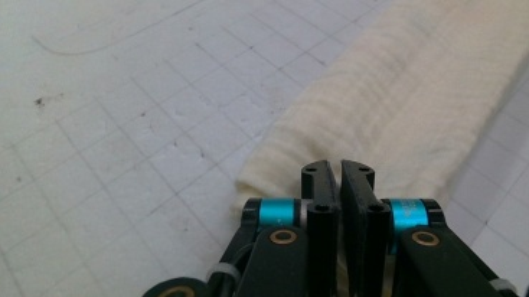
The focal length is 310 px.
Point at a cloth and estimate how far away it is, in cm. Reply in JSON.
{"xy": [398, 107], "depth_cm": 14.3}
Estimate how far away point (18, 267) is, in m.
0.11
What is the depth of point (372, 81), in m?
0.15
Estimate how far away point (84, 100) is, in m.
0.15
